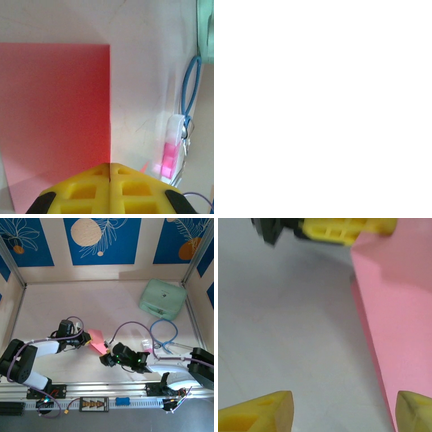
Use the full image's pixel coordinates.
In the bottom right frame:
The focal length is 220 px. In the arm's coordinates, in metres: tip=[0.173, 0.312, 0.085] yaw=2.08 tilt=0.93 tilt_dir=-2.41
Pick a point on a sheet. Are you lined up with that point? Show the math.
Sheet: at (421, 329)
Where the gripper would land if lowered vertically: (374, 412)
Error right in the picture ≈ 0.041 m
Error up in the picture ≈ 0.059 m
Picture right, in the arm's axes = (cos(yaw), sin(yaw)) = (cos(2.08), sin(2.08)) = (-0.487, 0.873)
Picture up, in the arm's axes = (-sin(yaw), cos(yaw)) = (-0.873, -0.487)
Move = error right × picture right + error up × picture up = 0.041 × (-0.487, 0.873) + 0.059 × (-0.873, -0.487) = (-0.071, 0.007) m
Target = tip + move = (0.173, 0.312) + (-0.071, 0.007) = (0.102, 0.319) m
Distance to move = √((-0.071)² + 0.007²) = 0.071 m
Lined up (within 0.02 m)? 0.071 ≥ 0.02, so no
